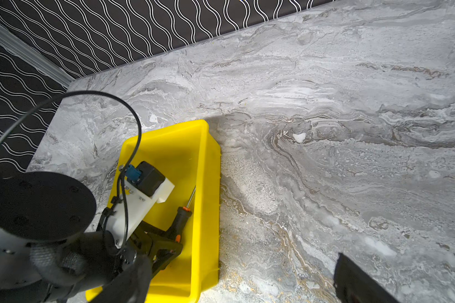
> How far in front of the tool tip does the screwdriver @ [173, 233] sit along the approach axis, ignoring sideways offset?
158 mm.
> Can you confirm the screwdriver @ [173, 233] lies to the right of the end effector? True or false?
false
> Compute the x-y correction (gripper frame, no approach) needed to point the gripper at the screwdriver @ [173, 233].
Left: 111 mm, down: 144 mm.
